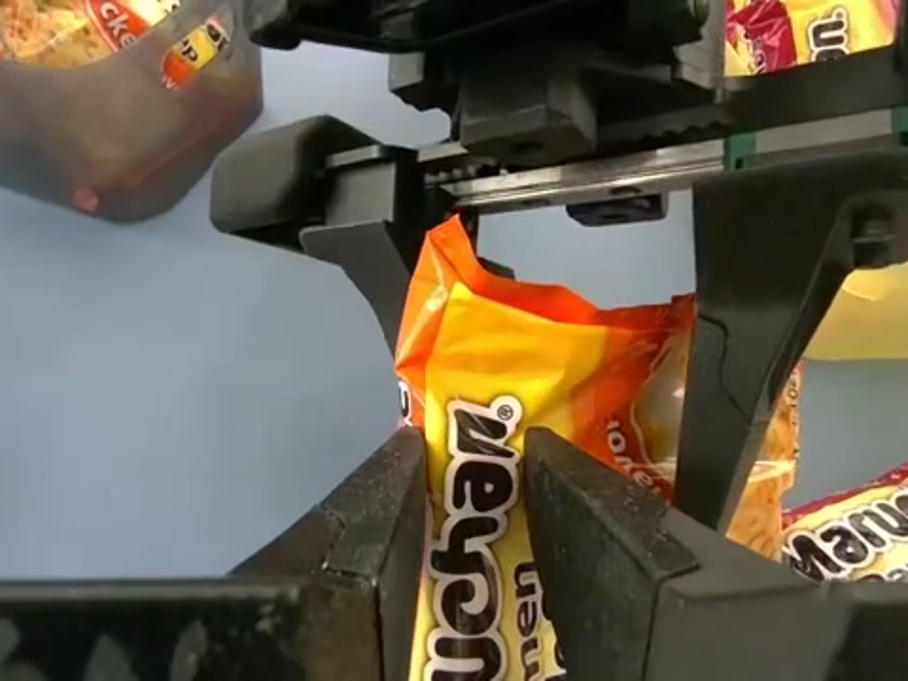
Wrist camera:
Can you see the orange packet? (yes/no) yes
